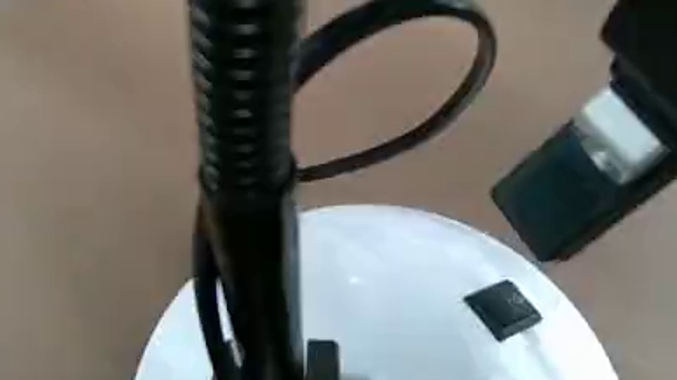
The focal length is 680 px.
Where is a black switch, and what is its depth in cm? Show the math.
Position in the image: (505, 309)
Edges: (486, 288), (521, 329)
Apparent size = √((521 − 486)² + (329 − 288)²) = 54 px
Actual size ≈ 1.6 cm
Depth = focal length × actual size ÷ apparent size = 680 × 1.6 ÷ 54 = 20.1 cm
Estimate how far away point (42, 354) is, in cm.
19.4
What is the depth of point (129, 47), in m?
0.288
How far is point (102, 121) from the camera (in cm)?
25.8
